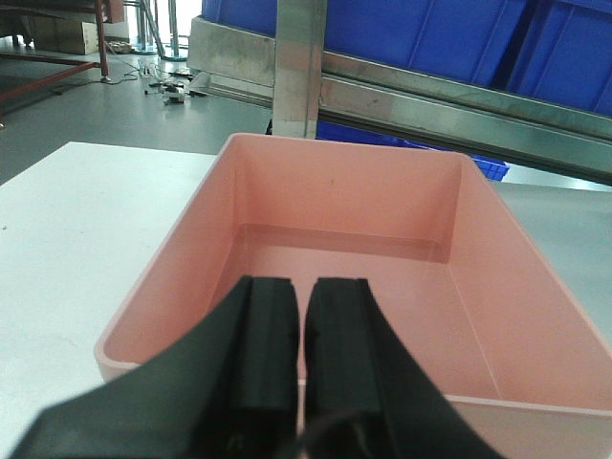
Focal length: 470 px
Q1. Next, the distance between point [182, 154] and point [262, 352]. Use millimetres.
A1. approximately 624 millimeters

Q2. Depth of point [289, 182] from the viewer (millimetres)?
A2. approximately 491 millimeters

Q3. Tell me the distance between the camera and point [282, 54]. Use millimetres.
A3. approximately 552 millimeters

Q4. What's the z-distance of point [301, 251] from the camera (millimetres)?
A4. approximately 474 millimeters

Q5. Does point [536, 119] sit beyond the 400 millimeters mark from the camera?
A5. yes

Q6. Which of these two is further from the camera: point [311, 340], point [182, 154]?
A6. point [182, 154]

Q7. depth from camera for point [262, 352]
Use millimetres.
A7. approximately 84 millimeters

Q8. Let me check the distance from point [536, 119] to point [311, 340]. Use millimetres.
A8. approximately 723 millimeters

